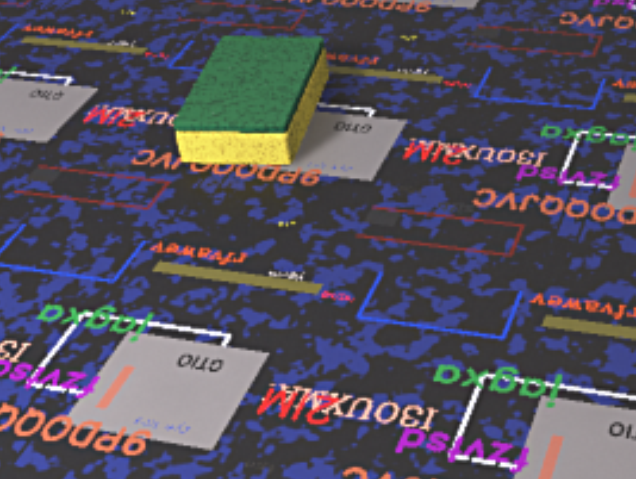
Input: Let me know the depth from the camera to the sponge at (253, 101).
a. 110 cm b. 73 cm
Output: b.
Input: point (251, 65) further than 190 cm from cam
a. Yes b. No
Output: b.
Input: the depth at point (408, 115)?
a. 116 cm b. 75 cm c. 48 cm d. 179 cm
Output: b.
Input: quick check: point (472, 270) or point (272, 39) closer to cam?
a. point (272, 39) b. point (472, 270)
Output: b.
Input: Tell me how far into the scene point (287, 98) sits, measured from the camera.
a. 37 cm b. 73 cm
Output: b.
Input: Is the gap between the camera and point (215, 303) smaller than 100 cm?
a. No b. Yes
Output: b.
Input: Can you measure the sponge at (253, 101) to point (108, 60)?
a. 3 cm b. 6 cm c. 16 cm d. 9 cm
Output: c.
